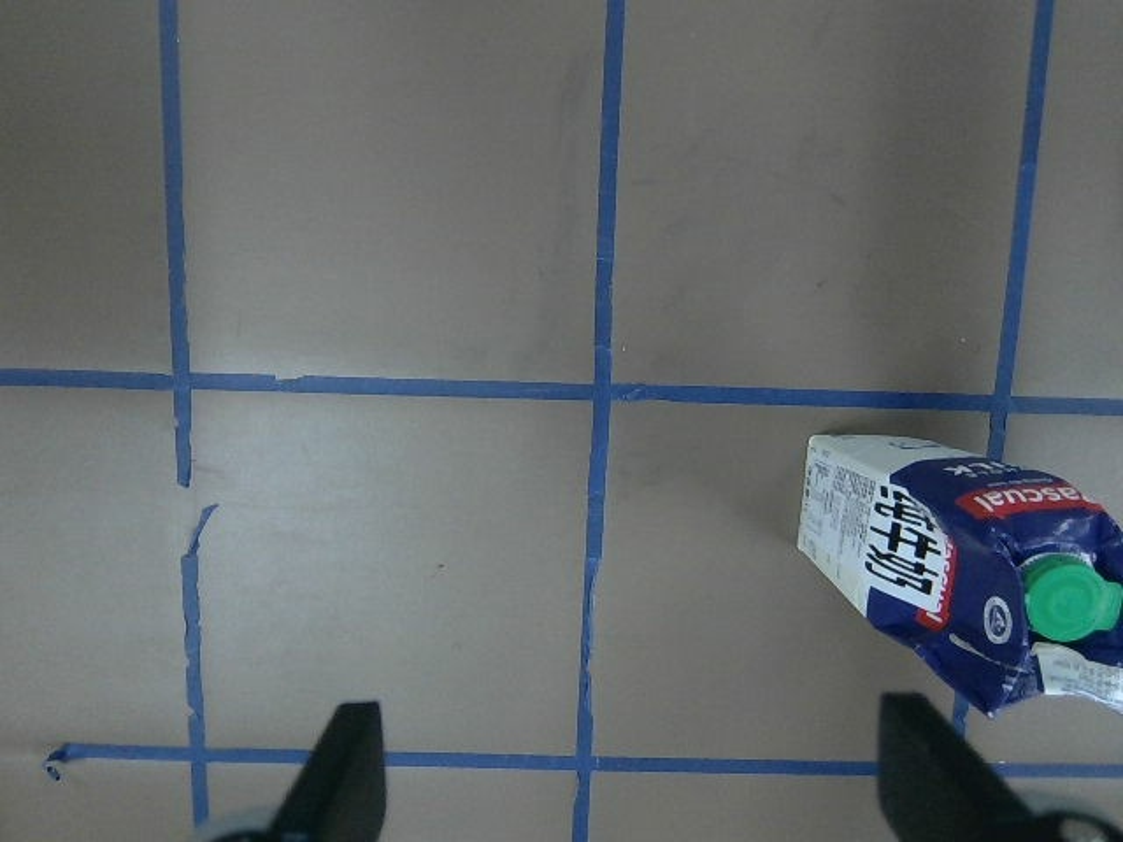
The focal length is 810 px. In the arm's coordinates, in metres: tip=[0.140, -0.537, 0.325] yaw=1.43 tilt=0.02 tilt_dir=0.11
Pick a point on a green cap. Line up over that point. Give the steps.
Green cap: at (1074, 604)
Spot straight below the gripper: (584, 457)
Error right in the image ≈ 0.179 m
Error up in the image ≈ -0.027 m
Image right, in the arm's axes = (cos(yaw), sin(yaw)) = (cos(1.43), sin(1.43)) = (0.140, 0.990)
Image up, in the arm's axes = (-sin(yaw), cos(yaw)) = (-0.990, 0.140)
Move = error right * image right + error up * image up = 0.179 * (0.140, 0.990) + (-0.027) * (-0.990, 0.140) = (0.052, 0.173) m
Target = tip + move = (0.140, -0.537) + (0.052, 0.173) = (0.192, -0.364) m
Length of the move = sqrt(0.052^2 + 0.173^2) = 0.181 m
Lined up before the move (within 0.02 m)? 0.181 >= 0.02, so no
